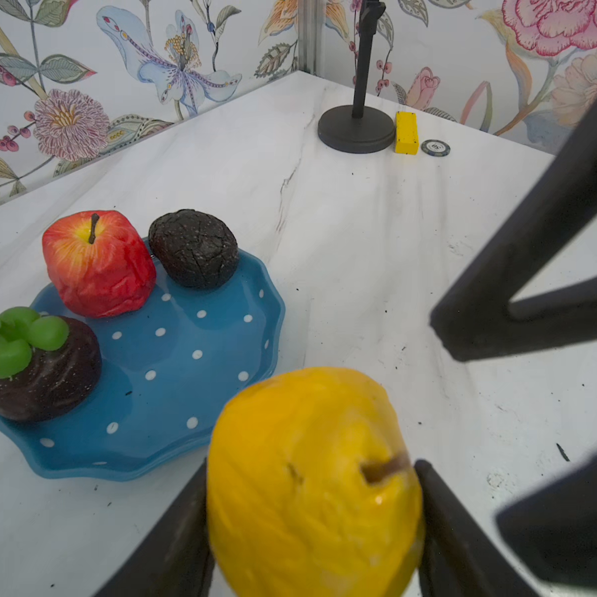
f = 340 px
Q: How far away from the fingertips is the shallow blue polka-dot fruit bowl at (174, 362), in cm?
A: 18.2 cm
Q: How far away from the fingertips is the red apple, in cm?
A: 20.4 cm
Q: How far away from the fingertips is the yellow toy lemon, in cm?
A: 3.5 cm
